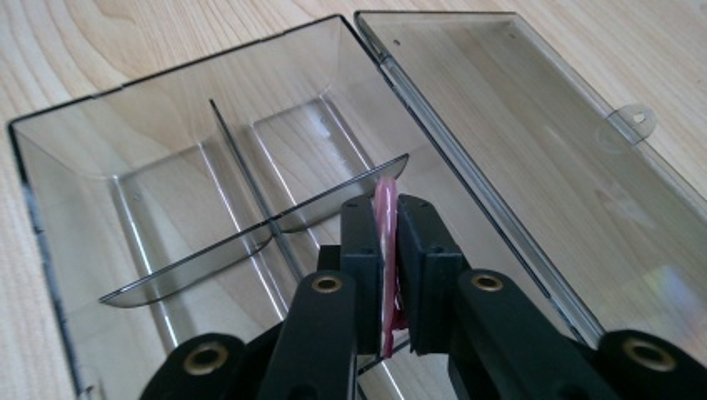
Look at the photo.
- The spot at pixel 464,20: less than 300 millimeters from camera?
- Yes
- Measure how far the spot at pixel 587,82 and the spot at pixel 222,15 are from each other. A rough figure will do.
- 210 millimeters
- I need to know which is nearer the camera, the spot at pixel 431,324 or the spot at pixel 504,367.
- The spot at pixel 504,367
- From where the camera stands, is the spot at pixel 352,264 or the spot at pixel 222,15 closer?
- The spot at pixel 352,264
